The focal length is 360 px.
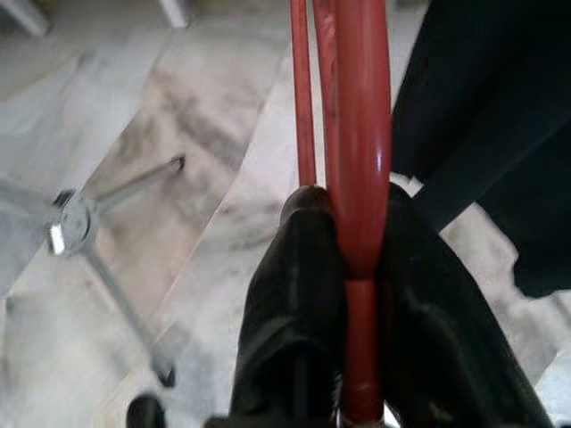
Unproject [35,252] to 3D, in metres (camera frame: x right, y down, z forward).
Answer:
(-0.555, 0.098, 0.795)

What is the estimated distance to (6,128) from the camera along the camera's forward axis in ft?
2.951

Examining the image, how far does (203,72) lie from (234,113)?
0.140 metres

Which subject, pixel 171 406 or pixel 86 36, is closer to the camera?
pixel 171 406

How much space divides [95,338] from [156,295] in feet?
0.470

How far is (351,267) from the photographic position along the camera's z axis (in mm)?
64

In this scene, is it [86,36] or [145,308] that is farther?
[86,36]

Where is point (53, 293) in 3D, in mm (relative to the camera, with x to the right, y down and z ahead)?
(-493, 180, 759)

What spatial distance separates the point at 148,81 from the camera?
88.6 centimetres

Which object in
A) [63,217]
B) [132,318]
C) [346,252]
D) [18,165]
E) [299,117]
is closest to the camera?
[346,252]

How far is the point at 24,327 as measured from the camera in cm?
74.4

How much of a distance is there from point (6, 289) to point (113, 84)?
528 mm

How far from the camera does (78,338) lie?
717 millimetres

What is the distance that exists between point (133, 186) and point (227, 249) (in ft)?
0.719

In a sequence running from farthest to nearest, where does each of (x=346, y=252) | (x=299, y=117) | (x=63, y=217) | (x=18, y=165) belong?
(x=18, y=165) → (x=63, y=217) → (x=299, y=117) → (x=346, y=252)

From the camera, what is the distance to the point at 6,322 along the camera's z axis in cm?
75.4

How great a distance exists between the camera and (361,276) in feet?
0.212

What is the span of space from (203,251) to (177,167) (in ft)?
0.677

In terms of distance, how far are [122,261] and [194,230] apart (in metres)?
0.165

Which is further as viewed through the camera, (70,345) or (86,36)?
(86,36)

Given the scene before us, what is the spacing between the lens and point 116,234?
2.585 ft

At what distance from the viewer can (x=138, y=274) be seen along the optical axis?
2.457 feet

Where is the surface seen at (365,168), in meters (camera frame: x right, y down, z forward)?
(0.013, -0.007, 0.059)
